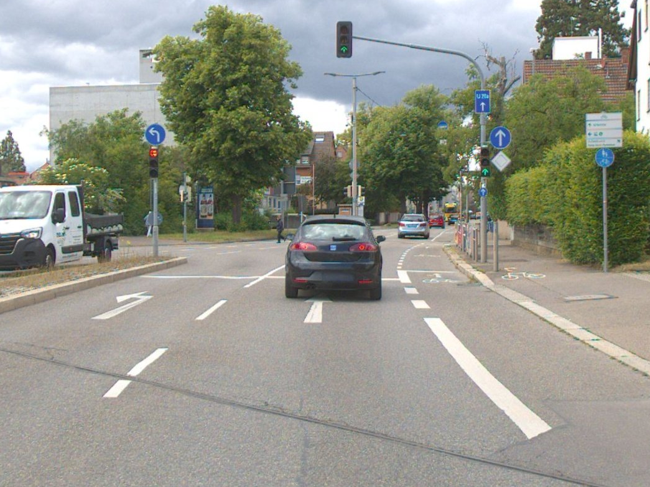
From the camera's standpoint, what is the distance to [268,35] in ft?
216

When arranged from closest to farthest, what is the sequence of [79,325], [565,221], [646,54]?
[79,325], [565,221], [646,54]

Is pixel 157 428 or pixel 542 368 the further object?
pixel 542 368

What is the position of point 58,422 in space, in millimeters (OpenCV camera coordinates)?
(-1942, 1242, 7426)

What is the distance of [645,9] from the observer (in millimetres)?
34110

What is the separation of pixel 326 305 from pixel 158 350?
5651 millimetres

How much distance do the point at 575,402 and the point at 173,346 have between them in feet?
16.4

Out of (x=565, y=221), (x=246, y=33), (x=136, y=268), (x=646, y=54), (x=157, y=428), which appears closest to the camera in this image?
(x=157, y=428)

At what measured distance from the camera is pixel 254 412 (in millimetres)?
7867

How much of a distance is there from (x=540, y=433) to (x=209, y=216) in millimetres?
70193

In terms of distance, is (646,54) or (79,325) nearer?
(79,325)

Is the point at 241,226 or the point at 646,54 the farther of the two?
the point at 241,226

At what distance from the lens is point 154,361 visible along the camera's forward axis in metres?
10.4

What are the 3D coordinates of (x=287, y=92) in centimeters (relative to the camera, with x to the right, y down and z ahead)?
(-267, -1013, 7029)

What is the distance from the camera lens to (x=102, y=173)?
5853cm

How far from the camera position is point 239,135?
6466 centimetres

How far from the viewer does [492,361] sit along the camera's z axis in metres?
10.8

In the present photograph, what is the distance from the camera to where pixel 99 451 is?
6520 mm

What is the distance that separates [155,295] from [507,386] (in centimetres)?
1049

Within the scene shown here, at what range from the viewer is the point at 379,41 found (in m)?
28.6

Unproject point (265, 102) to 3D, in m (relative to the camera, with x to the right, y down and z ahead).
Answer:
(-3.97, -8.99, 67.19)

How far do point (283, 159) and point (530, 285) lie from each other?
54.3 meters

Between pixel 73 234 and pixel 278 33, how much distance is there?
4224 centimetres
